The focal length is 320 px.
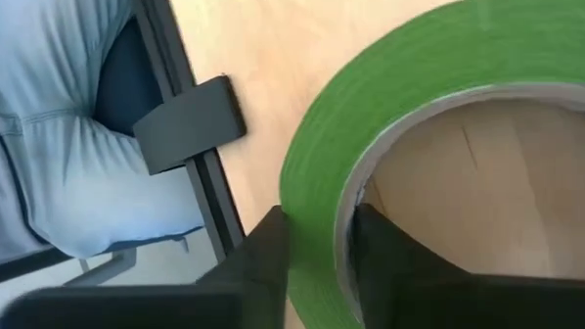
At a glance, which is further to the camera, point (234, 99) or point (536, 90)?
point (234, 99)

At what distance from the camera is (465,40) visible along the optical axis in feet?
0.228

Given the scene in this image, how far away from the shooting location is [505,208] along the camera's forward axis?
8.4 cm

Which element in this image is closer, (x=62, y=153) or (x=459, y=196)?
(x=459, y=196)

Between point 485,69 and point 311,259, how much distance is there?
0.213 feet

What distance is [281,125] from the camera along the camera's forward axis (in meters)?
0.099

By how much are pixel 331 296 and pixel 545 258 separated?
0.187ft

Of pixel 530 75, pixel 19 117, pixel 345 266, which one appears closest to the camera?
pixel 530 75

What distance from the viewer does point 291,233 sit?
0.092 metres

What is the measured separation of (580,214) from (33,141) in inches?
14.45

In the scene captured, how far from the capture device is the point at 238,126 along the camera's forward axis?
0.101m

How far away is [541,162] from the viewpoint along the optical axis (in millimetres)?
77

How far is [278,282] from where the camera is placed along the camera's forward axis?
0.070 meters

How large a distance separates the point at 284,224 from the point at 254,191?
0.025 metres

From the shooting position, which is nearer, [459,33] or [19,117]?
[459,33]

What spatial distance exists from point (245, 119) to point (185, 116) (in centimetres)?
2.2

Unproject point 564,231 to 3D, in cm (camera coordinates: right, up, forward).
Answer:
(6.8, -1.7, 8.0)

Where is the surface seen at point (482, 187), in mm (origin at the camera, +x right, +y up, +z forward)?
(50, -6, 84)

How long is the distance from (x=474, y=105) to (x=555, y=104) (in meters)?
0.016

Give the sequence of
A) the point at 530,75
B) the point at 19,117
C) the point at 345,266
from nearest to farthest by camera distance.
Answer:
the point at 530,75, the point at 345,266, the point at 19,117

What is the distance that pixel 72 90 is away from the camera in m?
0.288

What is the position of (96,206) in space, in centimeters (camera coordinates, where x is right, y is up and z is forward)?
(-18.0, -3.8, 28.6)

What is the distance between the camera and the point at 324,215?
88mm
